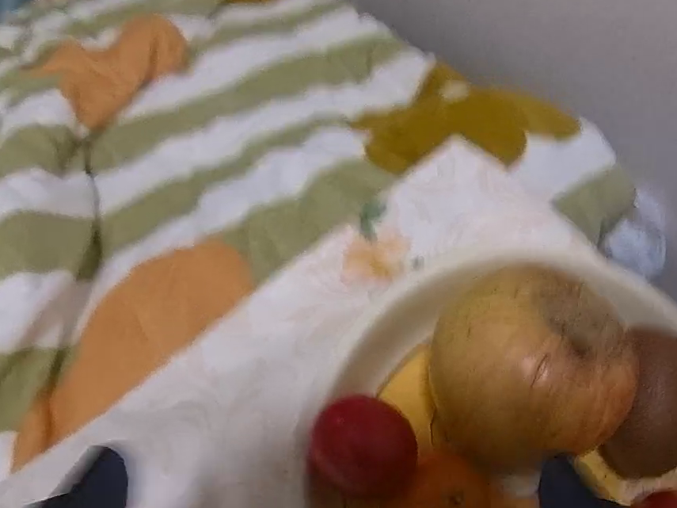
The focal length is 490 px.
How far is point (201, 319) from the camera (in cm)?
35.4
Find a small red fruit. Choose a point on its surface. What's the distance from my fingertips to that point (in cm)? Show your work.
Where the fingertips would meet: pixel (334, 439), depth ≈ 13.1 cm
Small red fruit: pixel (363, 448), depth ≈ 12.9 cm
Ahead = object depth − fingertip depth = 12.9 − 13.1 = -0.2 cm
Right of the fingertips ≈ 0.8 cm
Down from the fingertips ≈ 0.2 cm
Distance = √(ahead² + right² + down²) = √((-0.2)² + 0.8² + 0.2²) = 0.8 cm
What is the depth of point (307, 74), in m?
0.57
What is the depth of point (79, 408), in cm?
32.9
